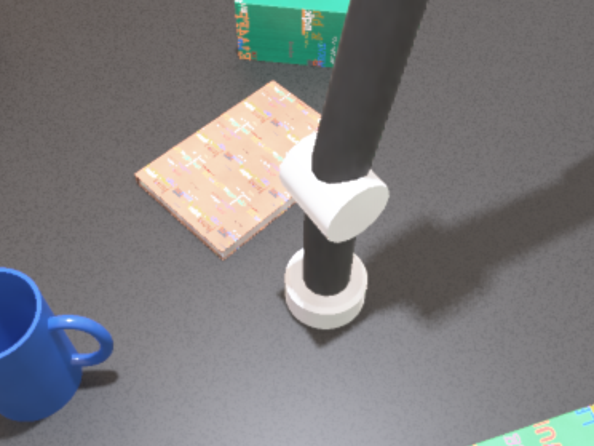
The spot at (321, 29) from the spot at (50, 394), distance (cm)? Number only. 45.1
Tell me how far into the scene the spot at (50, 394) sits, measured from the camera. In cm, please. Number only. 52.6
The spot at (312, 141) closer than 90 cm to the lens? yes
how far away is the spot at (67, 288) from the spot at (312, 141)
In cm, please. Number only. 28.0
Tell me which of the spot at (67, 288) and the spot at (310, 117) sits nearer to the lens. spot at (67, 288)
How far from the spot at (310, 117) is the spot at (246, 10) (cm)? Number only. 13.3
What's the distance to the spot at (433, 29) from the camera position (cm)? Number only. 81.9
